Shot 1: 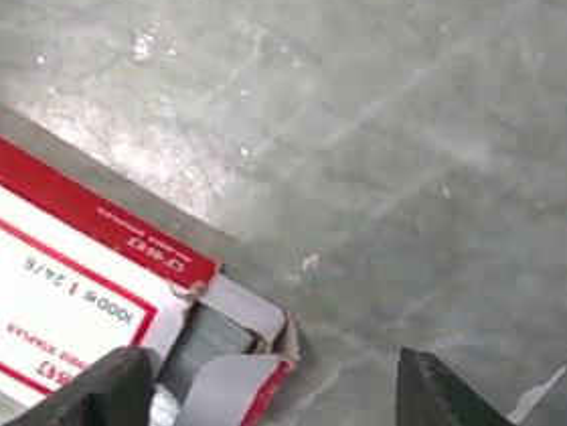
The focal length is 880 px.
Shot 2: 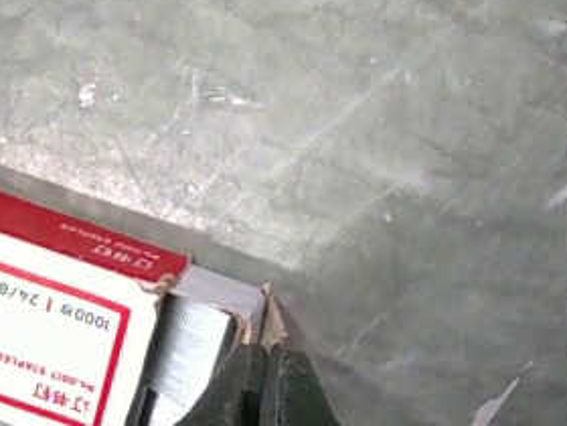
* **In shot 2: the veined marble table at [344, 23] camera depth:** 14.7cm.
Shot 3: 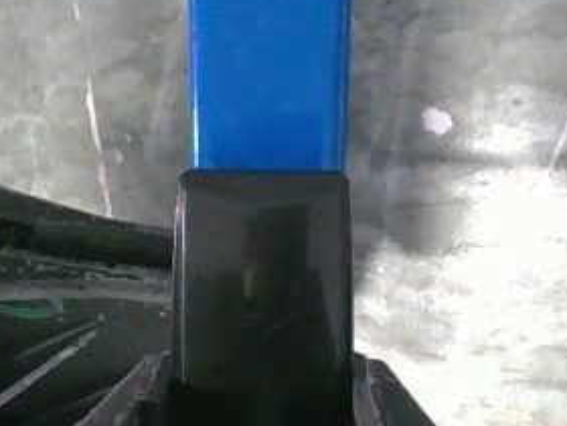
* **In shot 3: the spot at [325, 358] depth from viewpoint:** 12.6cm.
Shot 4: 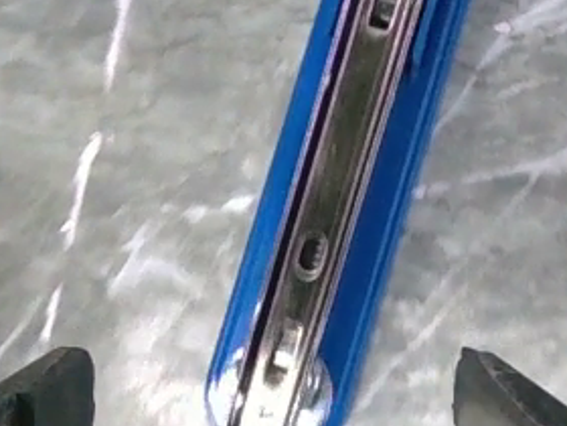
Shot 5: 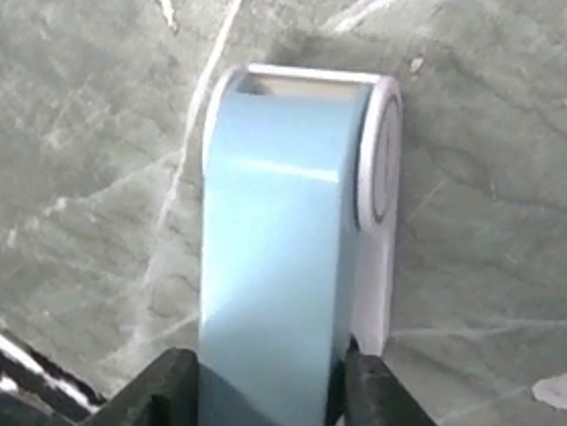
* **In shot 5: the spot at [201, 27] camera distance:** 15.9cm.
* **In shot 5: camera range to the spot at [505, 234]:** 15.7cm.
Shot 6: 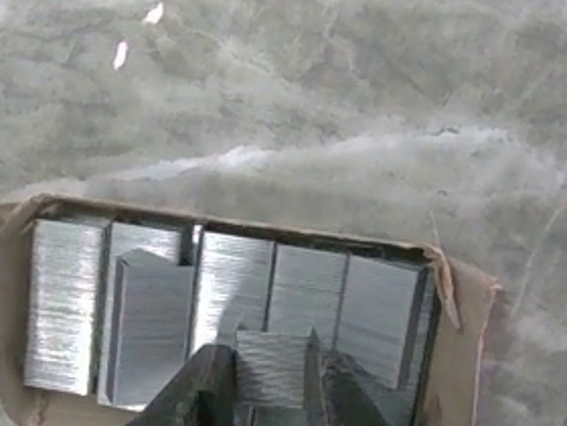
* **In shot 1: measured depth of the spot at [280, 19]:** 14.6cm.
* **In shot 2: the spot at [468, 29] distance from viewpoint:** 14.5cm.
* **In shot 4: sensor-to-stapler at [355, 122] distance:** 19.1cm.
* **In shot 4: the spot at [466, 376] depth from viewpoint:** 13.2cm.
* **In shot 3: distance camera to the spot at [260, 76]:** 12.7cm.
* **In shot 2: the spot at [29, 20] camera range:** 15.5cm.
